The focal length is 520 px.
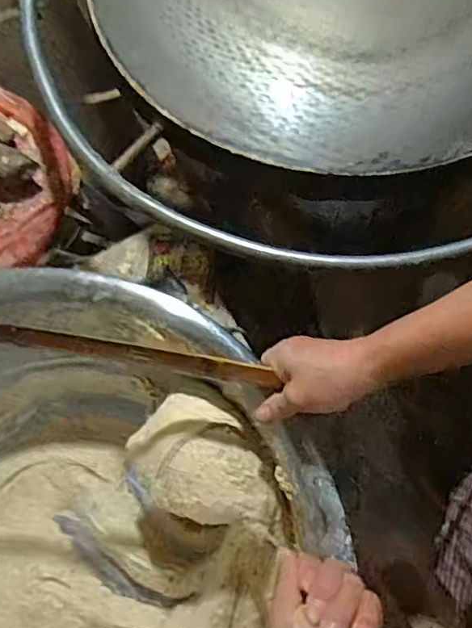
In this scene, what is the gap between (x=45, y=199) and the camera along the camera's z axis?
716mm

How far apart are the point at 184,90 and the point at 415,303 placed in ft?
1.324

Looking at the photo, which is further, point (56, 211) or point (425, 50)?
point (56, 211)

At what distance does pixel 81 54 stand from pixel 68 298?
2.427 feet

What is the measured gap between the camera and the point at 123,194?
57.1cm

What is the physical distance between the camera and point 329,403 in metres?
0.438

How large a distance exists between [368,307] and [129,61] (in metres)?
0.434

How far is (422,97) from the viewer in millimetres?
510

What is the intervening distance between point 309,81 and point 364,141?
0.320ft

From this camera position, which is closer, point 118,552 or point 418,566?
point 118,552

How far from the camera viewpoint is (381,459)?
1228 millimetres

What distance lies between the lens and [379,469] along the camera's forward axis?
1229mm

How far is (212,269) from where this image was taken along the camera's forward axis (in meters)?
0.724

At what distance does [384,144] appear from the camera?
50.4 centimetres

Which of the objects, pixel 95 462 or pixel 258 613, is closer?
pixel 258 613

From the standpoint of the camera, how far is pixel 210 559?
0.633 meters

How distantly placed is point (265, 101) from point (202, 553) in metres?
0.497

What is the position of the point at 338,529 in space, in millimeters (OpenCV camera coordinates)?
(91, 170, 466)

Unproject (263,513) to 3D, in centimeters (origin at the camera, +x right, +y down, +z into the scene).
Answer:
(3.3, 17.5, 53.0)

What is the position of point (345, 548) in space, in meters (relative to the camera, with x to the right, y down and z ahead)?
(0.096, 0.185, 0.467)

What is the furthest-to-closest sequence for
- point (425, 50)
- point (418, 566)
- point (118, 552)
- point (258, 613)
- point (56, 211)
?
1. point (418, 566)
2. point (56, 211)
3. point (118, 552)
4. point (258, 613)
5. point (425, 50)

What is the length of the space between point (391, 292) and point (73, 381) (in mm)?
414

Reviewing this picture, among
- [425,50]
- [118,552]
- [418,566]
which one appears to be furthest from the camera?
[418,566]
